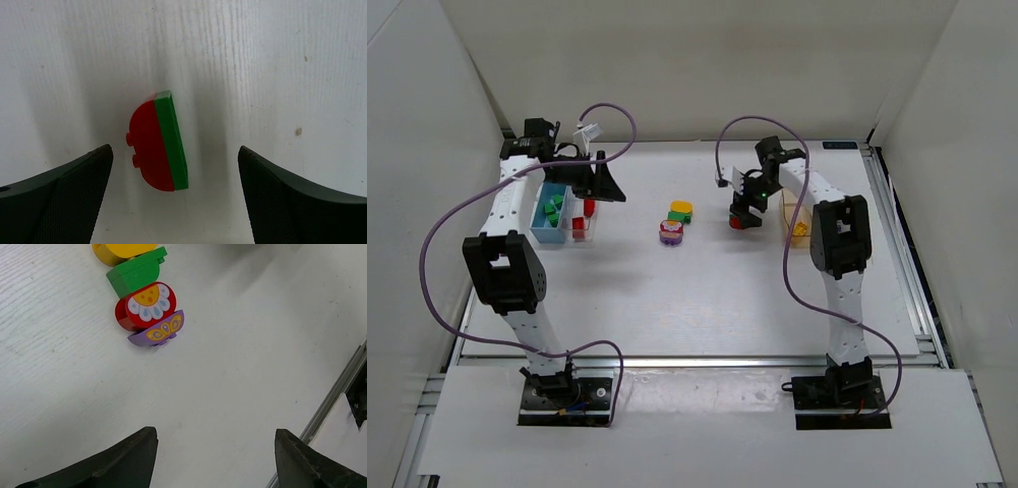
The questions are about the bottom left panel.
Along its longest axis, how long is the green brick at <135, 272>?
=> 65mm.
